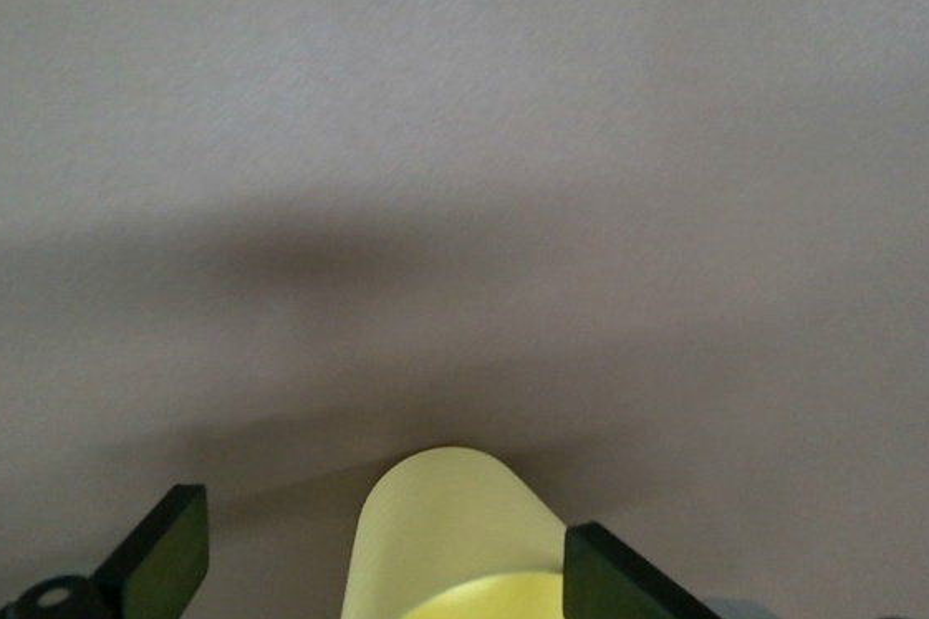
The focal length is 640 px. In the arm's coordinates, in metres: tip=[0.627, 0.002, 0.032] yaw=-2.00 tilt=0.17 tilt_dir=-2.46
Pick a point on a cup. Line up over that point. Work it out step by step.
Cup: pixel (449, 548)
Spot straight below the gripper: (397, 499)
Offset right in the image ≈ 0.009 m
Offset up in the image ≈ 0.002 m
Image right, in the arm's axes = (cos(yaw), sin(yaw)) = (cos(-2.00), sin(-2.00)) = (-0.416, -0.909)
Image up, in the arm's axes = (-sin(yaw), cos(yaw)) = (0.909, -0.416)
Move = offset right × image right + offset up × image up = 0.009 × (-0.416, -0.909) + 0.002 × (0.909, -0.416) = (-0.002, -0.009) m
Goal = tip + move = (0.627, 0.002) + (-0.002, -0.009) = (0.625, -0.007) m
Distance to move = √((-0.002)² + (-0.009)²) = 0.009 m
Lined up already (within 0.02 m)? 0.009 < 0.02, so yes
